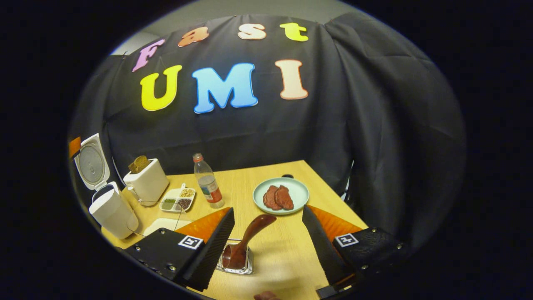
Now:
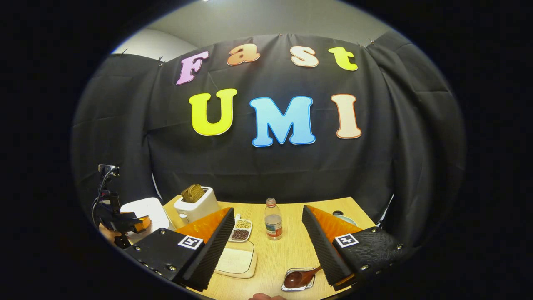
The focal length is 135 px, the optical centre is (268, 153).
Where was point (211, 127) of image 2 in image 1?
[157, 102]
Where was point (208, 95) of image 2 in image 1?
[156, 74]
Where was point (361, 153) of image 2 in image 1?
[310, 114]
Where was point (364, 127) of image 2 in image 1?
[311, 88]
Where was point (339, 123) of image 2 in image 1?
[283, 85]
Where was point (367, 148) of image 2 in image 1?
[316, 109]
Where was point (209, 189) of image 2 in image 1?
[154, 160]
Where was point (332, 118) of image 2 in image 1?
[276, 82]
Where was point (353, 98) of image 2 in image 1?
[299, 63]
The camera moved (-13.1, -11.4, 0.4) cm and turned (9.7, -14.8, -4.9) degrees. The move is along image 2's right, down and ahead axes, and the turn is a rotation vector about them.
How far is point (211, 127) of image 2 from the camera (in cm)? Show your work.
Match in image 1: (157, 102)
Lens distortion: too large to triangulate
Depth by eye ≈ 79.6 cm
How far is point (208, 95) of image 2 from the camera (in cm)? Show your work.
Match in image 1: (156, 74)
Lens distortion: too large to triangulate
Depth by eye ≈ 77.1 cm
